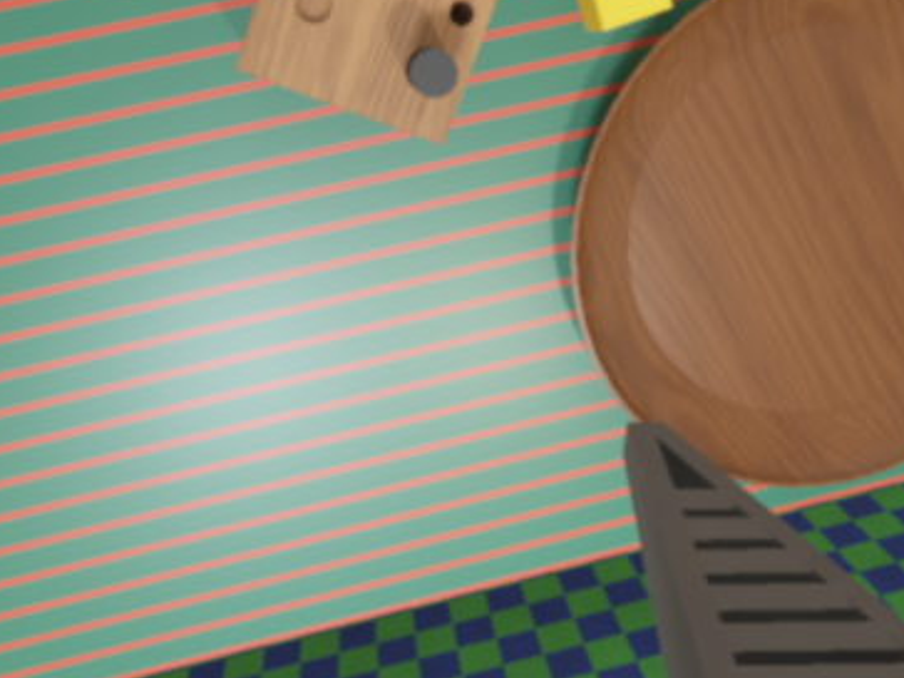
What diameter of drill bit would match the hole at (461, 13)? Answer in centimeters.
About 0.9 cm.
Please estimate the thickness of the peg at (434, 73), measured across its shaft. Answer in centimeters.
About 1.6 cm.
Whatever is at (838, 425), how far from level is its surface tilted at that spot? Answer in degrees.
About 26 deg.
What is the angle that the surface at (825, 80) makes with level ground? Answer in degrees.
About 0 deg.
